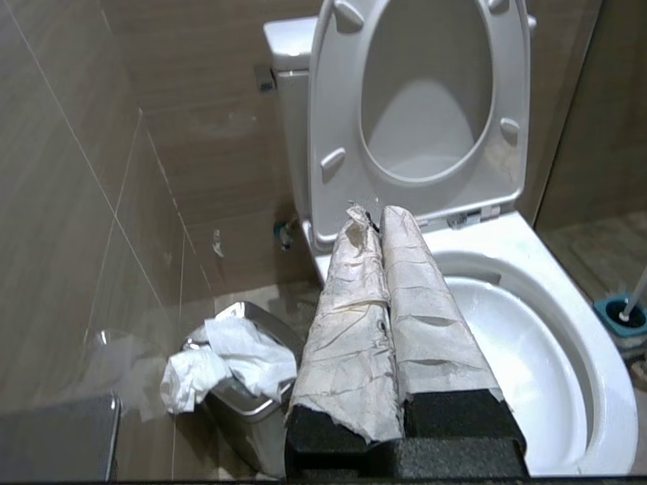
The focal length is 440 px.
Let me know the depth of pixel (12,366).
a) 8.6 in
b) 22.5 in
c) 13.9 in
Answer: c) 13.9 in
How far does pixel (555,120) sit from pixel (12,366)?
a) 171.8 in
b) 89.6 in
c) 46.8 in
d) 329.1 in
Answer: c) 46.8 in
Could you estimate how far pixel (569,147) is from the camera?
a) 112.3 in
b) 43.4 in
c) 180.8 in
d) 69.8 in
Answer: b) 43.4 in
Would you say pixel (106,104) is behind pixel (555,120), depth-wise, from the camera's view?
a) Yes
b) No
Answer: b) No
Is pixel (387,25) further back in the scene than pixel (36,170)?
a) No
b) Yes
Answer: b) Yes
What distance separates pixel (490,33) from the camera?
a) 24.8 in
b) 12.7 in
c) 6.5 in
d) 3.3 in
Answer: a) 24.8 in
What's the straight distance from pixel (106,104) over to pixel (490,33)?
a) 23.5 in
b) 11.4 in
Answer: a) 23.5 in
